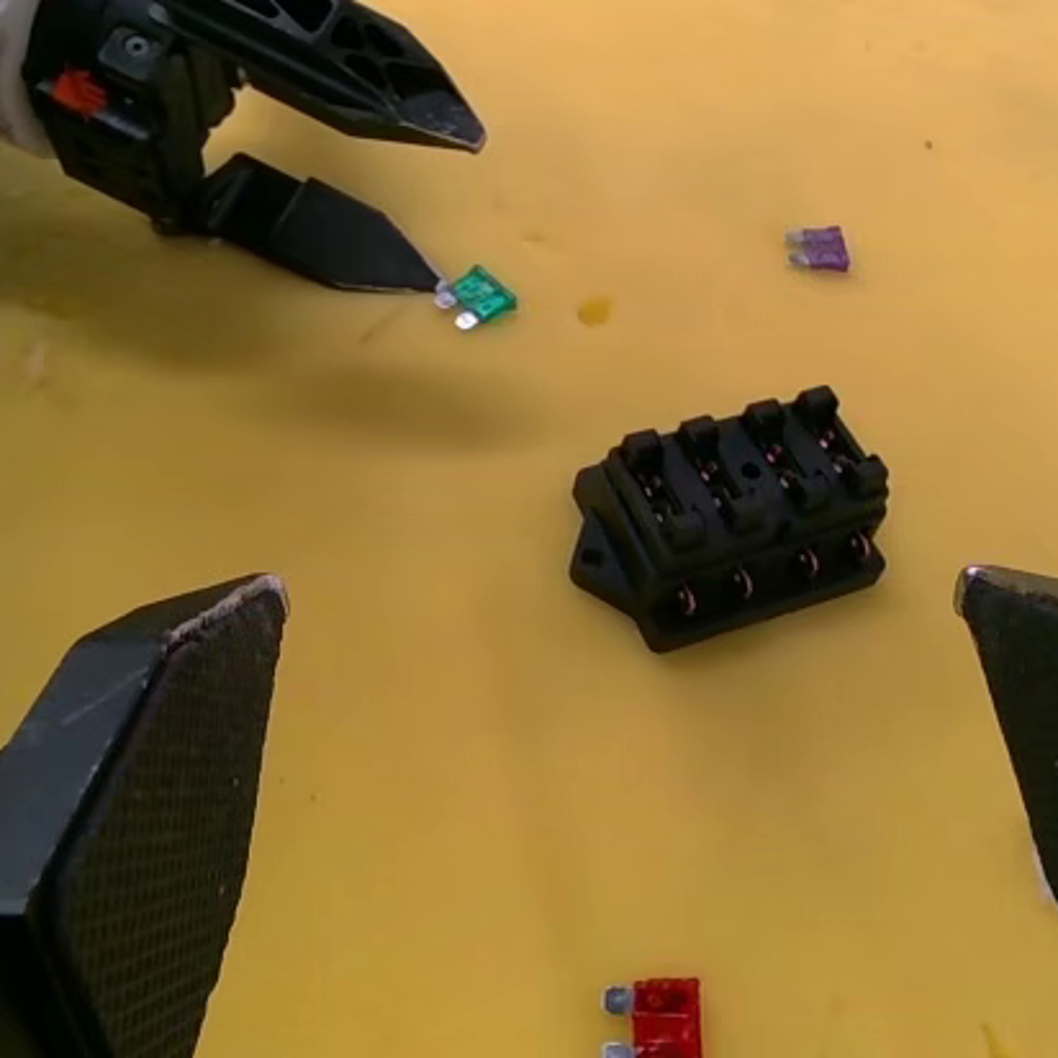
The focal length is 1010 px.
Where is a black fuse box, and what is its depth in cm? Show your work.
Location: (733, 522)
Edge pixels: (571, 568), (884, 467)
Size in the image = sqrt((884 - 571)^2 + (568 - 467)^2) = 329 px
Physical size ≈ 7.5 cm
Depth = focal length * physical size / size in the image = 1010 * 7.5 / 329 = 23.0 cm
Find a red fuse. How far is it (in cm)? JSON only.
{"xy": [658, 1005], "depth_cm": 18.3}
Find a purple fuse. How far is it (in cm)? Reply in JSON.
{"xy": [820, 247], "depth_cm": 31.1}
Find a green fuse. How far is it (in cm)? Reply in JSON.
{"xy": [481, 296], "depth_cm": 28.9}
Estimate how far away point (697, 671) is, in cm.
22.7
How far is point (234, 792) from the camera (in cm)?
8.7
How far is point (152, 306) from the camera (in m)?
0.27
